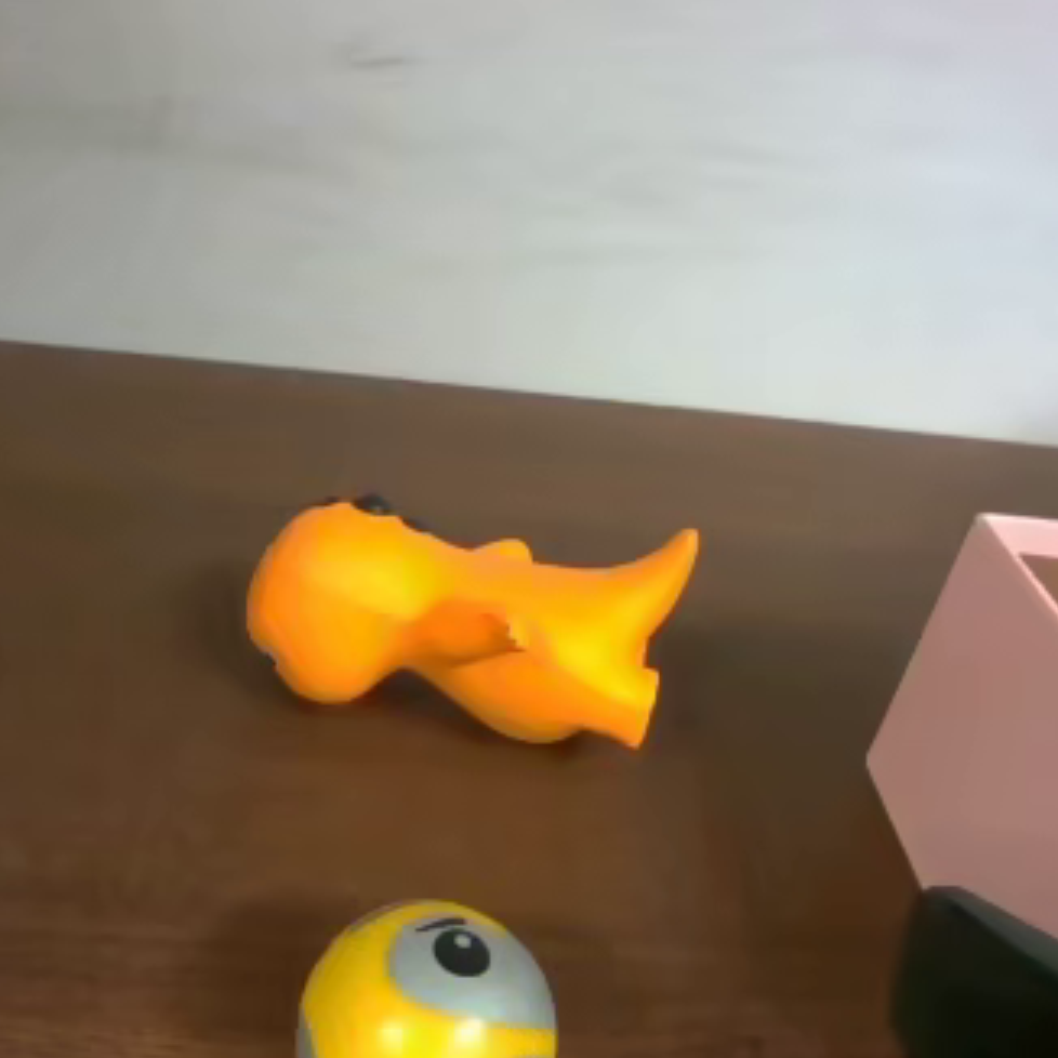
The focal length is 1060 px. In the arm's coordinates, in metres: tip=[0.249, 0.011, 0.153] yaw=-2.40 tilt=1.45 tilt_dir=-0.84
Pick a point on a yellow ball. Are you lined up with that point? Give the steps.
Yellow ball: pixel (426, 1001)
Going straight down, the gripper lands: below the picture
Error right in the picture ≈ 0.015 m
Error up in the picture ≈ 0.074 m
Picture right, in the arm's axes = (cos(yaw), sin(yaw)) = (cos(-2.40), sin(-2.40)) = (-0.737, -0.675)
Picture up, in the arm's axes = (-sin(yaw), cos(yaw)) = (0.675, -0.737)
Move = error right * picture right + error up * picture up = 0.015 * (-0.737, -0.675) + 0.074 * (0.675, -0.737) = (0.039, -0.065) m
Target = tip + move = (0.249, 0.011) + (0.039, -0.065) = (0.288, -0.054) m
Length of the move = sqrt(0.039^2 + (-0.065)^2) = 0.076 m
Lined up (within 0.02 m)? 0.076 >= 0.02, so no
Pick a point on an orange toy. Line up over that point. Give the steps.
Orange toy: pixel (520, 634)
Going straight down, the gripper lands: below the picture
Error right in the picture ≈ 0.045 m
Error up in the picture ≈ 0.199 m
Picture right, in the arm's axes = (cos(yaw), sin(yaw)) = (cos(-2.40), sin(-2.40)) = (-0.737, -0.675)
Picture up, in the arm's axes = (-sin(yaw), cos(yaw)) = (0.675, -0.737)
Move = error right * picture right + error up * picture up = 0.045 * (-0.737, -0.675) + 0.199 * (0.675, -0.737) = (0.101, -0.177) m
Target = tip + move = (0.249, 0.011) + (0.101, -0.177) = (0.350, -0.166) m
Length of the move = sqrt(0.101^2 + (-0.177)^2) = 0.204 m
Already lined up (within 0.02 m)? 0.204 >= 0.02, so no
